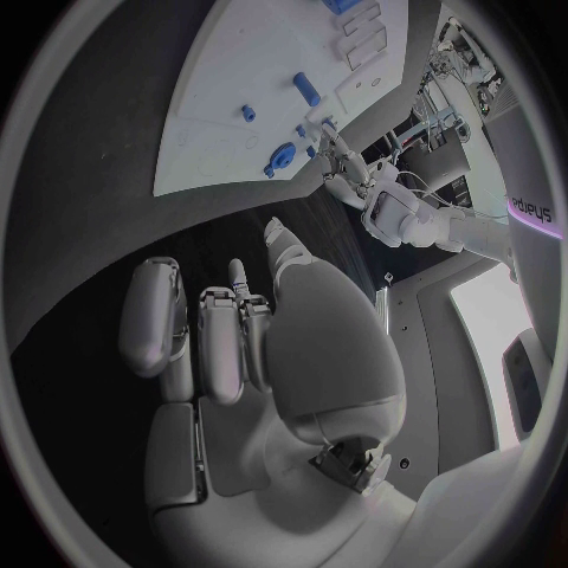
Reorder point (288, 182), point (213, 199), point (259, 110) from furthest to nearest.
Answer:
point (288, 182) > point (213, 199) > point (259, 110)

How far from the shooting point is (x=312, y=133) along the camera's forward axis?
0.282 m

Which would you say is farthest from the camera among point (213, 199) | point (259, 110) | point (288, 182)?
point (288, 182)

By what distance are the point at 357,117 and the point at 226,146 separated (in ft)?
1.175

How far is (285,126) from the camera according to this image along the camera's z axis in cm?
22.0

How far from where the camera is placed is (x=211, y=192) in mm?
271

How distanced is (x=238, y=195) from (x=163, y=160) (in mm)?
230

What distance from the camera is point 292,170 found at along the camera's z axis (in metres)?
0.408

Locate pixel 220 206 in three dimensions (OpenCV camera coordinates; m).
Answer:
(-0.140, -0.145, 0.344)

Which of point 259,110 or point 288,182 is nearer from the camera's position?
point 259,110

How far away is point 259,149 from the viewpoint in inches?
9.59

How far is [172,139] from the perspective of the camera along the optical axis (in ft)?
0.402

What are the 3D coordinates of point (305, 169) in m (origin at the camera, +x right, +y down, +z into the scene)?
(0.083, -0.294, 0.464)

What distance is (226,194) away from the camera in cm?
31.9

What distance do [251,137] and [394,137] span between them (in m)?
1.491

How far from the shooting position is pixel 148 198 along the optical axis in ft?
0.553

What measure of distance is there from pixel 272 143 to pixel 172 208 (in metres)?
0.202

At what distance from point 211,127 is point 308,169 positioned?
40.5cm

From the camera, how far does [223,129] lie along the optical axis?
0.159 m

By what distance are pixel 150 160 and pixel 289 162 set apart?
0.878 ft

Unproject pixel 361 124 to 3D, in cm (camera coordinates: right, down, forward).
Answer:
(24.1, -37.7, 34.8)
